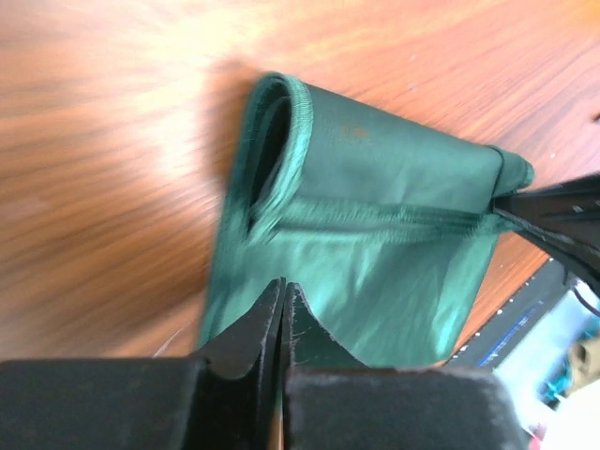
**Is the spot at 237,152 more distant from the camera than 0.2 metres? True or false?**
false

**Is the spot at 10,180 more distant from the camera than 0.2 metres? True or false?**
false

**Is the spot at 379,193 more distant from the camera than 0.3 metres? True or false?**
false

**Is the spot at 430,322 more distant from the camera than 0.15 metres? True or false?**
true

